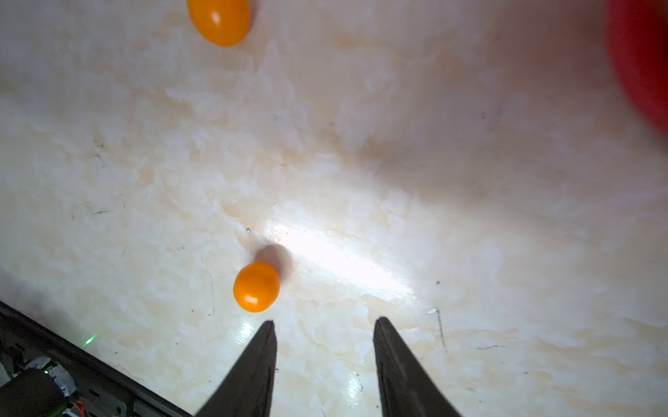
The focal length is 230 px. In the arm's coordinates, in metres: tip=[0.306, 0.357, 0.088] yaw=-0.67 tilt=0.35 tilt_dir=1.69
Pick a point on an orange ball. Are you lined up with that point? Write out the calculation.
Orange ball: pixel (256, 283)
Going straight down, the gripper lands at: (349, 251)
Offset right in the picture ~ -0.059 m
Offset up in the picture ~ -0.017 m
Picture right, in the arm's axes = (cos(yaw), sin(yaw)) = (cos(-0.67), sin(-0.67)) = (0.784, -0.621)
Picture up, in the arm's axes = (-sin(yaw), cos(yaw)) = (0.621, 0.784)
Move = offset right * picture right + offset up * picture up = -0.059 * (0.784, -0.621) + (-0.017) * (0.621, 0.784) = (-0.057, 0.023) m
Goal = tip + move = (0.306, 0.357) + (-0.057, 0.023) = (0.249, 0.380) m
Length of the move = sqrt((-0.057)**2 + 0.023**2) = 0.061 m
Lined up (within 0.02 m)? 0.061 >= 0.02, so no
